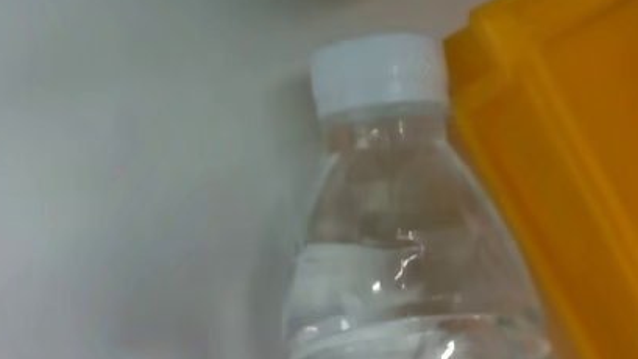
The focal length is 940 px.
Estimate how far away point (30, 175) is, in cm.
23.3
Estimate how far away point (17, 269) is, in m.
0.229
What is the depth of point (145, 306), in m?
0.233
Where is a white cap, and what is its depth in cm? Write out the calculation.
Position in the image: (400, 67)
Endpoints: (313, 80), (444, 65)
Apparent size = √((444 − 313)² + (80 − 65)²) = 132 px
Real size ≈ 3.0 cm
Depth = focal length × real size ÷ apparent size = 940 × 3.0 ÷ 132 = 21.4 cm
